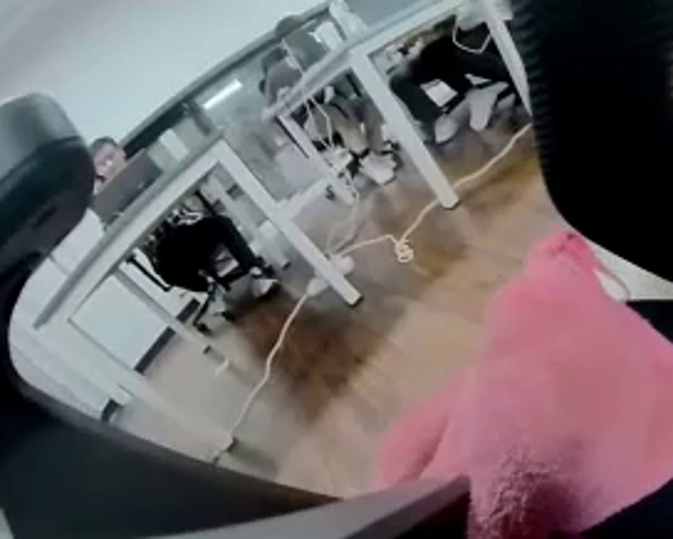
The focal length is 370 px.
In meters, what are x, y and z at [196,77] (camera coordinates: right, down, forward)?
(-1.186, -1.487, 3.053)

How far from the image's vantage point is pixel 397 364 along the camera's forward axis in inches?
41.08

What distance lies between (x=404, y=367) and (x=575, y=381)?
0.963 m

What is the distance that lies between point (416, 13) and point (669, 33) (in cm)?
156.2

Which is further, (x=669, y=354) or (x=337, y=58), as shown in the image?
(x=337, y=58)

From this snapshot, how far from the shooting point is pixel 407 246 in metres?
1.520

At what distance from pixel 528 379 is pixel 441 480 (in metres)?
0.037

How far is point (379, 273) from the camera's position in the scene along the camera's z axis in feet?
4.947

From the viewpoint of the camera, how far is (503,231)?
1162mm

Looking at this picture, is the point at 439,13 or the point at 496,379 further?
the point at 439,13

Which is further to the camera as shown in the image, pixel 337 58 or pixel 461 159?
pixel 461 159

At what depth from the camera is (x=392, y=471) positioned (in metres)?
0.114

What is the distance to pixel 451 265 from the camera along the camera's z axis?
1.213m

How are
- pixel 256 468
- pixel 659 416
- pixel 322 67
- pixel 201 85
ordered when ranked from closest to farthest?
pixel 659 416, pixel 256 468, pixel 322 67, pixel 201 85

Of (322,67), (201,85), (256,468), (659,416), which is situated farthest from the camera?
(201,85)

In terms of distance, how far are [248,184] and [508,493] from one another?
125.6 cm

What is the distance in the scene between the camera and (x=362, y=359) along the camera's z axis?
116.9 cm

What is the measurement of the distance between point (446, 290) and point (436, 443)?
106.8 centimetres

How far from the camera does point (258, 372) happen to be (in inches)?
63.09

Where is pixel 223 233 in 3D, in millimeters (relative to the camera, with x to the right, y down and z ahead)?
(-633, -201, 2259)

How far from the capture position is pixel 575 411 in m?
0.083

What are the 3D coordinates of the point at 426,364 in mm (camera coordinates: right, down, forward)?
(226, 252, 959)

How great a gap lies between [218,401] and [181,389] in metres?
0.561
